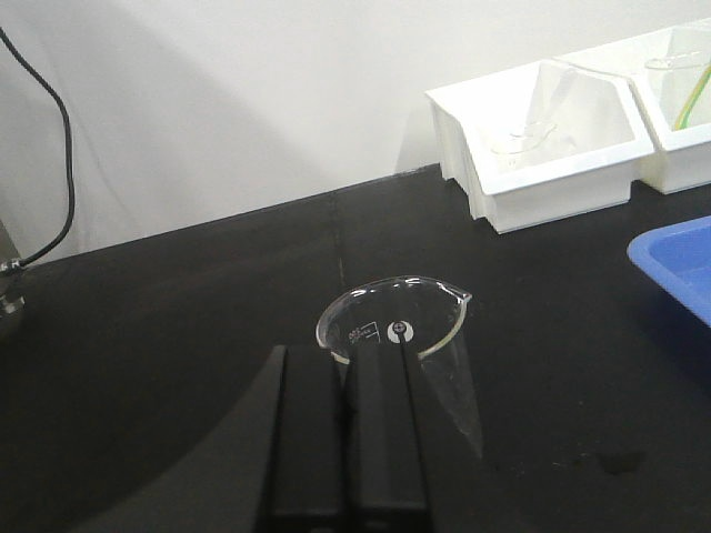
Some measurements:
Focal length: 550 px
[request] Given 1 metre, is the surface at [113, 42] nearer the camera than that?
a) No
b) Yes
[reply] b) Yes
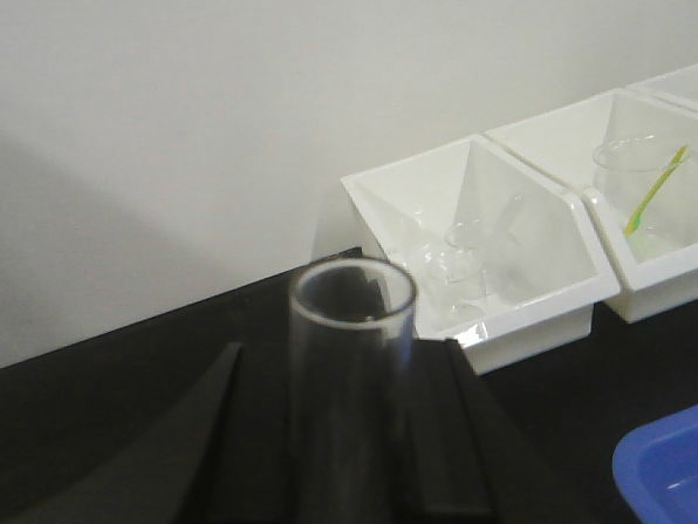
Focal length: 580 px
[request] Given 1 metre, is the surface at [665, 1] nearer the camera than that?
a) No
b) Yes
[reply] b) Yes
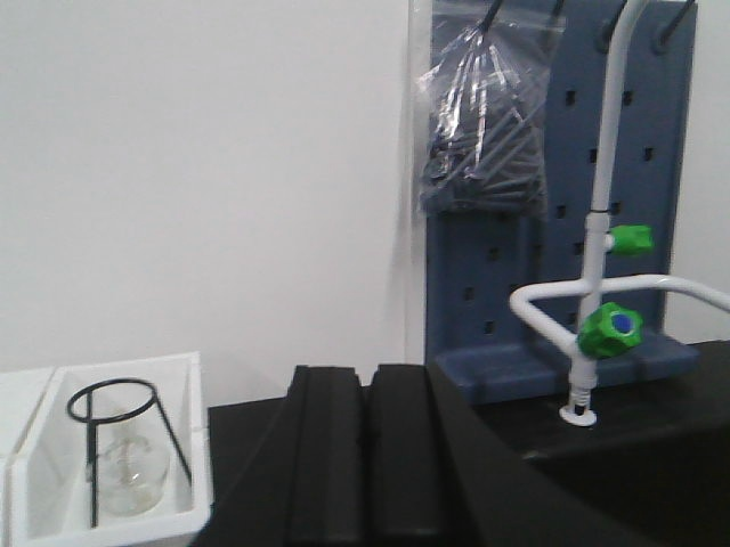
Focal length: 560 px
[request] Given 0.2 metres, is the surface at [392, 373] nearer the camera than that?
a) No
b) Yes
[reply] b) Yes
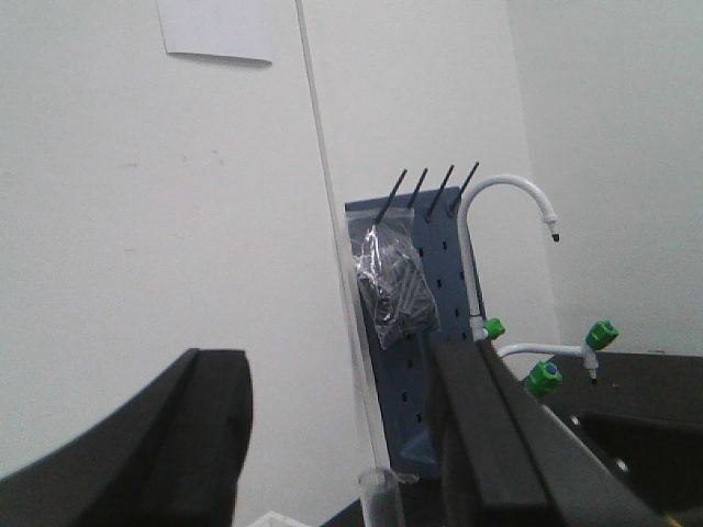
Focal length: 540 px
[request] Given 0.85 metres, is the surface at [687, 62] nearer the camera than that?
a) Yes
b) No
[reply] b) No
